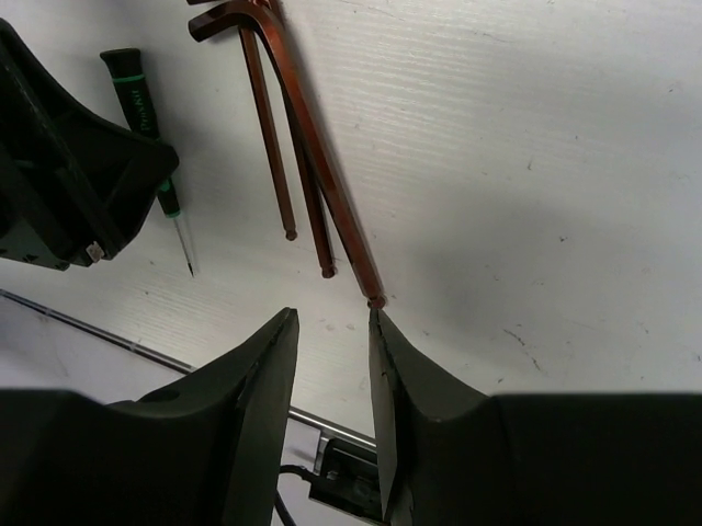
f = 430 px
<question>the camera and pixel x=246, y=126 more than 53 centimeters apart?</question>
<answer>no</answer>
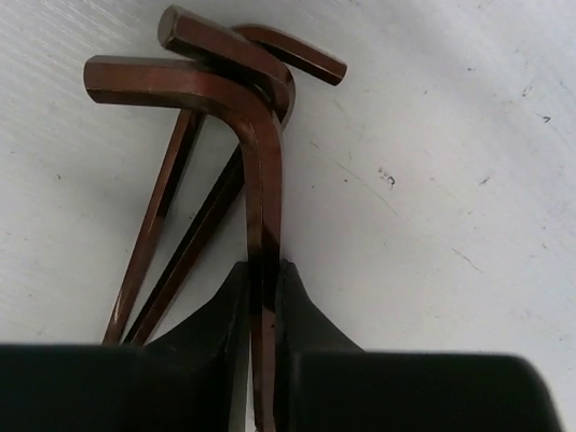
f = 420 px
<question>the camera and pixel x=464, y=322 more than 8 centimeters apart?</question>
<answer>yes</answer>
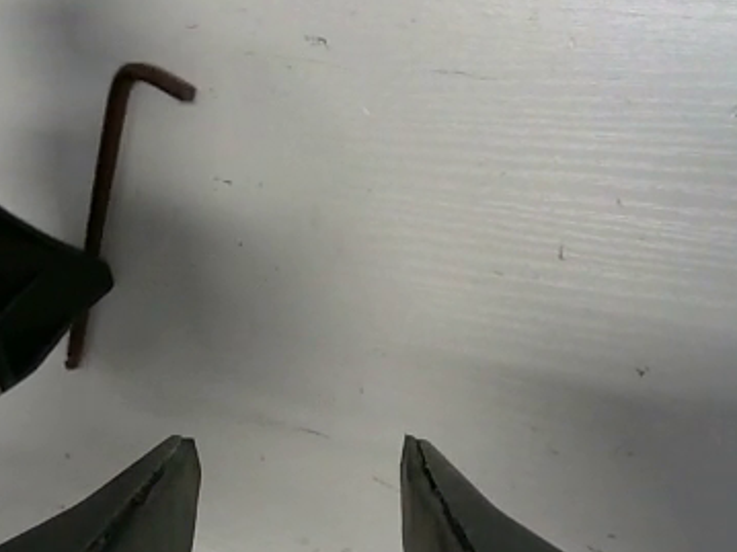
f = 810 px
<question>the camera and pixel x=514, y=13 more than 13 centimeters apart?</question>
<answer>yes</answer>
